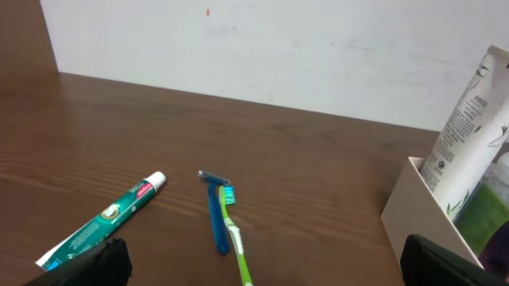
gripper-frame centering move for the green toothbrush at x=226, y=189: Left 4 centimeters; down 13 centimeters.
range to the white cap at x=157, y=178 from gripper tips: 28 centimeters.
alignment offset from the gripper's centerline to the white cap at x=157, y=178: Left 12 centimeters; down 11 centimeters.
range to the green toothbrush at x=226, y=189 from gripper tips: 27 centimeters.
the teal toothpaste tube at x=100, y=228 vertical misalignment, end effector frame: Down 12 centimeters.
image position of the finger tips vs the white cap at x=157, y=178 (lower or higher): Lower.
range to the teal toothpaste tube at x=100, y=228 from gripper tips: 25 centimeters.
